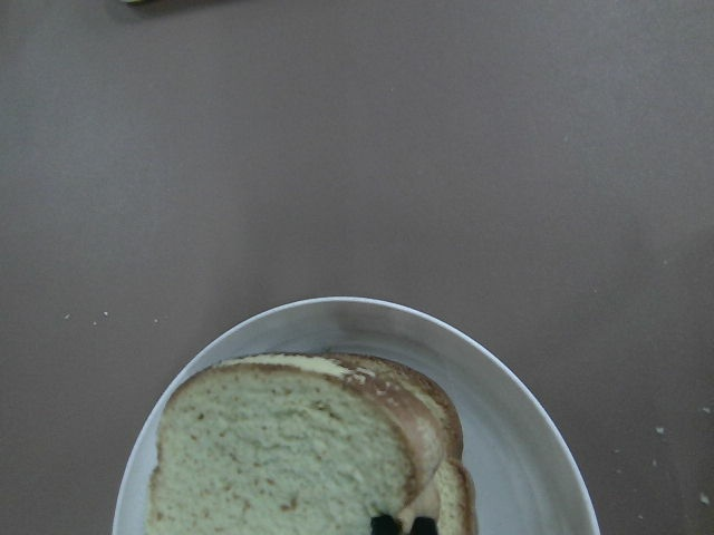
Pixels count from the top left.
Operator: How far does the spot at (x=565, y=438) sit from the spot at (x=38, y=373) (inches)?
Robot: Roughly 11.4 in
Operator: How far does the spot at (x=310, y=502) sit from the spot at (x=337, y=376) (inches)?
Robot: Roughly 1.5 in
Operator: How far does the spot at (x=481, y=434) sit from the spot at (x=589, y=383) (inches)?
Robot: Roughly 1.9 in
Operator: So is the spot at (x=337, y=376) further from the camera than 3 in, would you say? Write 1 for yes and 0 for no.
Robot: 1
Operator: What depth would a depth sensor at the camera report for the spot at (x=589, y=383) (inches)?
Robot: Roughly 8.3 in
